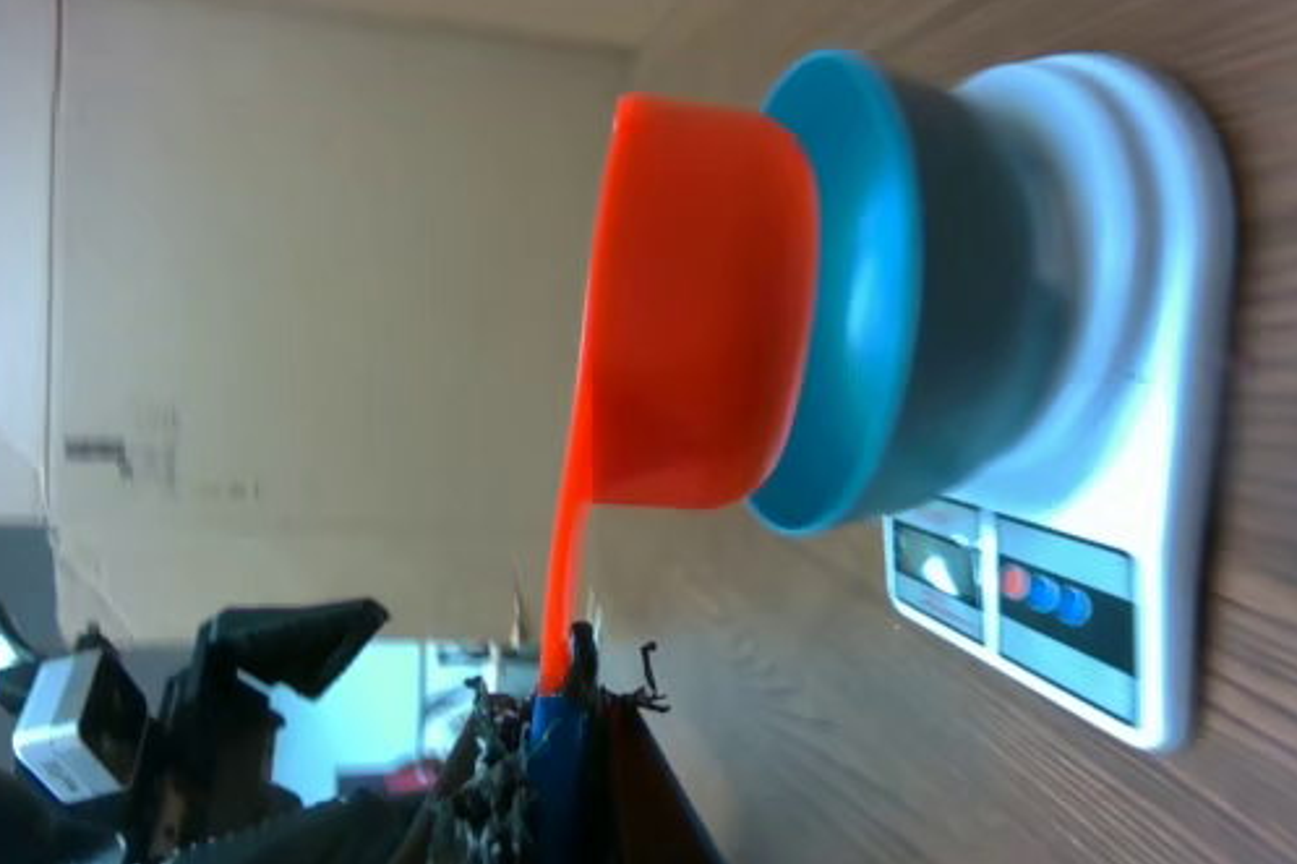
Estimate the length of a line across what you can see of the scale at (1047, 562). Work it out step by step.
Real size ≈ 21.2 cm
Edge pixels: (1031, 687), (1089, 56)
Size in pixels = √((1089 - 1031)² + (687 - 56)²) = 634 px
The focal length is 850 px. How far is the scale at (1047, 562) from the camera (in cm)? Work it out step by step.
Distance = focal length · real size / size in pixels = 850 · 21.2 / 634 = 28.4 cm
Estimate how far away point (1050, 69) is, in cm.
26.7
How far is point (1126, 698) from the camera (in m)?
0.258
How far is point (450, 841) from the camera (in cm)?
6.2
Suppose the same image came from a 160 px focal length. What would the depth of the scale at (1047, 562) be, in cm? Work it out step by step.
Distance = focal length · real size / size in pixels = 160 · 21.2 / 634 = 5.4 cm
